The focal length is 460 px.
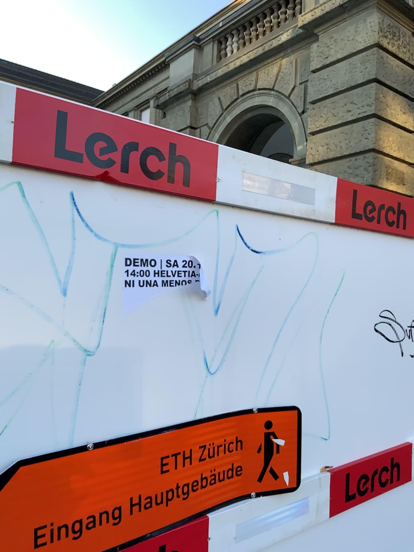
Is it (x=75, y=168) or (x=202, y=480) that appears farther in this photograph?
(x=202, y=480)

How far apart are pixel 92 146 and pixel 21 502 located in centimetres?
72

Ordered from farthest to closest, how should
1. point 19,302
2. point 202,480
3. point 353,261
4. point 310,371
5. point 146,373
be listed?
point 353,261 > point 310,371 > point 202,480 > point 146,373 > point 19,302

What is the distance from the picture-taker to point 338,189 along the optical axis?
1559mm

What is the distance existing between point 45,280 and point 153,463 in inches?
19.8

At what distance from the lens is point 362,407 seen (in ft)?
5.38

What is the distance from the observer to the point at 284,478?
4.40ft

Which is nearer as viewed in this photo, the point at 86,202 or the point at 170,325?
the point at 86,202

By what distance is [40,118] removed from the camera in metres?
0.92

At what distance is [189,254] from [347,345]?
29.2 inches

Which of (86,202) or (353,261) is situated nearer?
(86,202)

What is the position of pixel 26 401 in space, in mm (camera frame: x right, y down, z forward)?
(-360, 262, 919)

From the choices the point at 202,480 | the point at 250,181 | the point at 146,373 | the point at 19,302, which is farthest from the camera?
the point at 250,181

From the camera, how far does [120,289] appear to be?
1.06 metres

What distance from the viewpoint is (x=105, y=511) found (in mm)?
1003

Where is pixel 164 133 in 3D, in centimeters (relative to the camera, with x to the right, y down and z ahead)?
(-10, -32, 109)

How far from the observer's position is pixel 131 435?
1062 mm

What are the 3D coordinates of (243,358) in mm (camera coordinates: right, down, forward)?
(106, 248, 1296)

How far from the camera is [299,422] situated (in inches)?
55.0

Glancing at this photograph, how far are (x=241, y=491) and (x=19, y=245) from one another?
2.90ft

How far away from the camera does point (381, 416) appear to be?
1707 millimetres

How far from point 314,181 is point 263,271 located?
35 cm

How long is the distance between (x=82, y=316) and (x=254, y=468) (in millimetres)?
671
